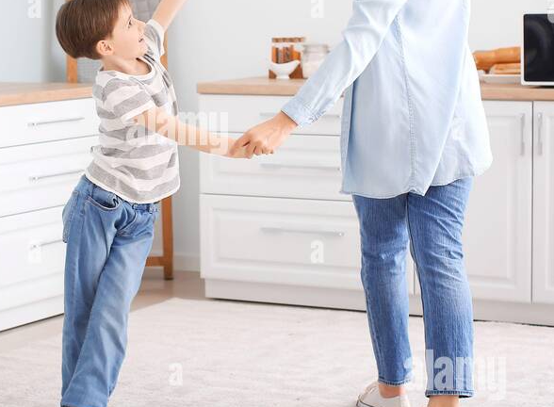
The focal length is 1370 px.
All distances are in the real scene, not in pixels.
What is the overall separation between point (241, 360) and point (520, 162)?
1117mm

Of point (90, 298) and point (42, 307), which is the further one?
point (42, 307)

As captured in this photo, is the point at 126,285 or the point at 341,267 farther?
the point at 341,267

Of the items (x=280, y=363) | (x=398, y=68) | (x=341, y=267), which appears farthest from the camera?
(x=341, y=267)

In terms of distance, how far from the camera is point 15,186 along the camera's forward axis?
435 cm

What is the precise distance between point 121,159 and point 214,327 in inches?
62.5

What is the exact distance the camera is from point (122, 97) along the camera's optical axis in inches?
110

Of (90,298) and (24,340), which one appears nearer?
(90,298)

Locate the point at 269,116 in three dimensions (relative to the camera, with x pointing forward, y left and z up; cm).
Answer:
(465, 2, 30)

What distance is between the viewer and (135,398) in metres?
3.47

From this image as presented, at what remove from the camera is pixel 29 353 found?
13.2ft

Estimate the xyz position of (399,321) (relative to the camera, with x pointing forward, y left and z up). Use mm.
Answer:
(3225, -283, -275)

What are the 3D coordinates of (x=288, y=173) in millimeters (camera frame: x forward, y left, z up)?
(4702, -40, 102)

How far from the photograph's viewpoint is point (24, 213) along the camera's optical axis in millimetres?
4411

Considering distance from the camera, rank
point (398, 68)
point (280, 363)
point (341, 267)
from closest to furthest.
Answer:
1. point (398, 68)
2. point (280, 363)
3. point (341, 267)

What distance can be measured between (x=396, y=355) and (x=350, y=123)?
2.06 ft

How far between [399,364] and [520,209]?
49.7 inches

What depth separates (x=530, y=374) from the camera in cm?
376

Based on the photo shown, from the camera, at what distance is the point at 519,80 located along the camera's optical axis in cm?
452

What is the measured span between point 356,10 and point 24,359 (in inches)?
66.8

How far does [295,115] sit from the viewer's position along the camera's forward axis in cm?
267

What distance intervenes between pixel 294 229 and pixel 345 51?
6.68ft

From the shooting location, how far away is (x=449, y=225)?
2.94 metres
